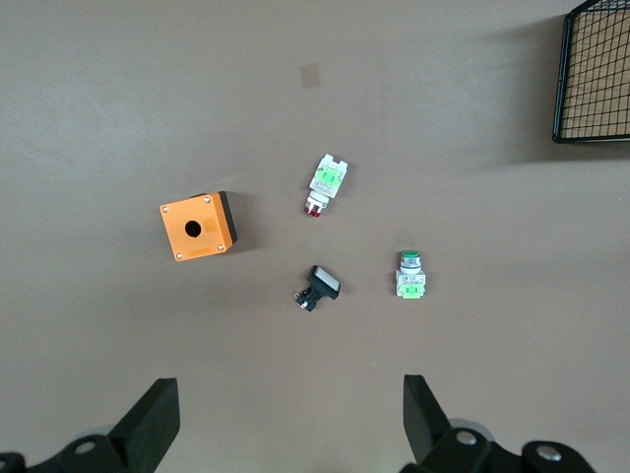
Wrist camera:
(1) What's the depth to the spot at 566,130?
a: 0.140 m
b: 0.214 m
c: 0.501 m
d: 0.327 m
Solution: c: 0.501 m
(2) What's the depth to the spot at 502,287?
a: 0.558 m
b: 0.307 m
Solution: a: 0.558 m
(3) What's the depth to the spot at 246,254?
a: 0.564 m
b: 0.296 m
Solution: a: 0.564 m
(4) What's the depth to the spot at 361,166?
a: 0.528 m
b: 0.224 m
c: 0.344 m
Solution: a: 0.528 m
(5) What's the depth to the spot at 126,300?
a: 4.006 m
b: 2.113 m
c: 1.115 m
d: 0.588 m
Solution: d: 0.588 m
(6) What's the depth to the spot at 607,170?
a: 0.311 m
b: 0.516 m
Solution: b: 0.516 m
